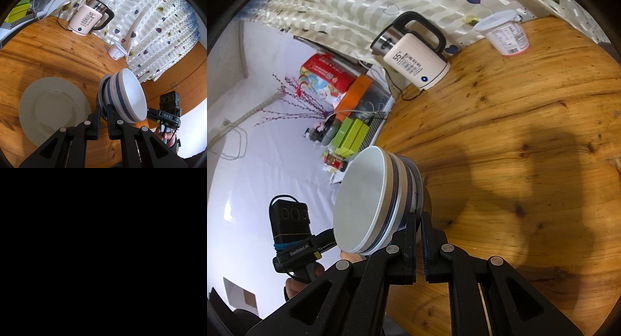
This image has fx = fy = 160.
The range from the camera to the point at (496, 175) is 17.9 centimeters.
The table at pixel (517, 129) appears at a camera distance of 17.5 centimeters.
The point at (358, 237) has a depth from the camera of 14.4 centimeters.
